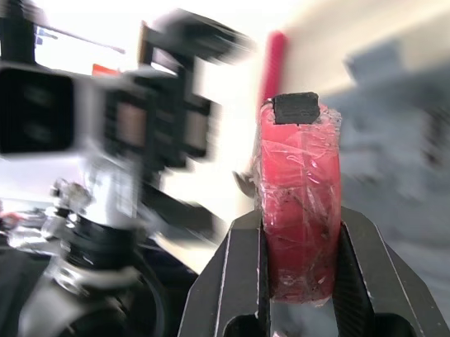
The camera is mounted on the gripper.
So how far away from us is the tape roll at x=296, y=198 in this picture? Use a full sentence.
The distance from the camera to the tape roll at x=296, y=198 is 7.1 cm.
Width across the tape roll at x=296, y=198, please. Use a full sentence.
The tape roll at x=296, y=198 is approximately 1.9 cm in width.
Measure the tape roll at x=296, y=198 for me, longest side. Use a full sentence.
The span of the tape roll at x=296, y=198 along its longest direction is 5.2 cm.
